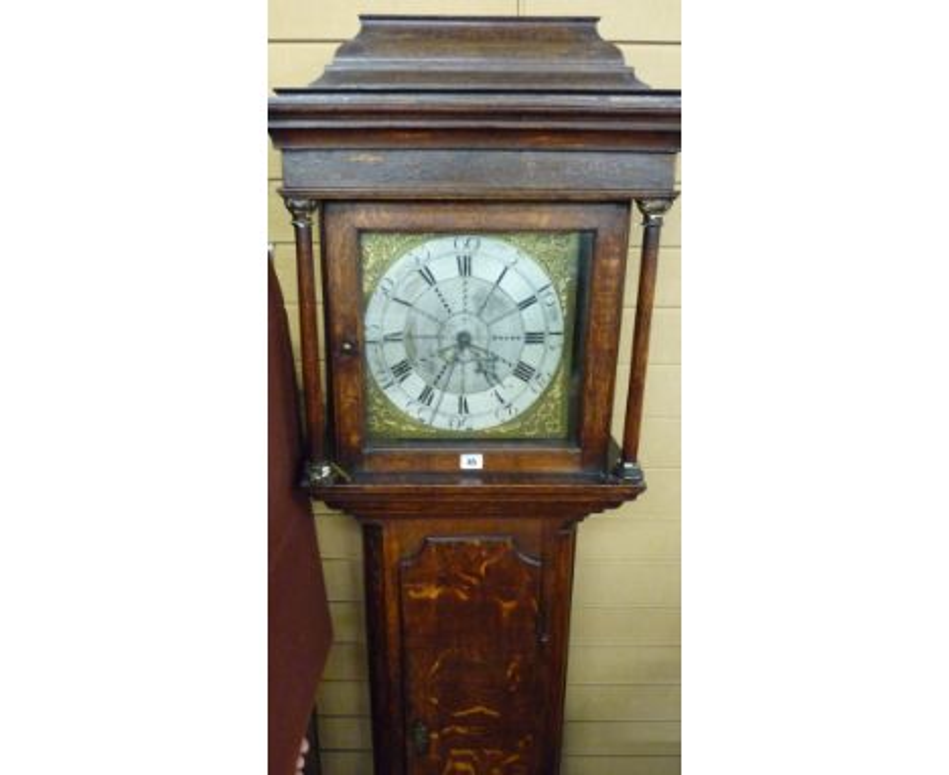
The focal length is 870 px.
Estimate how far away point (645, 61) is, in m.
1.372
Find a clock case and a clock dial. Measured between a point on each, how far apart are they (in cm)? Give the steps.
Clock case: pixel (587, 337), depth ~ 120.4 cm
Clock dial: pixel (465, 333), depth ~ 121.5 cm
Gap in the image plane ~ 16.9 cm
Depth gap = 121.5 - 120.4 = 1.1 cm
Straight-line distance = sqrt(gap in the image plane**2 + depth gap**2) = sqrt(16.9**2 + 1.1**2) = 16.9 cm
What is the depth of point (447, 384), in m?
1.234
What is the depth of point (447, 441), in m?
1.259
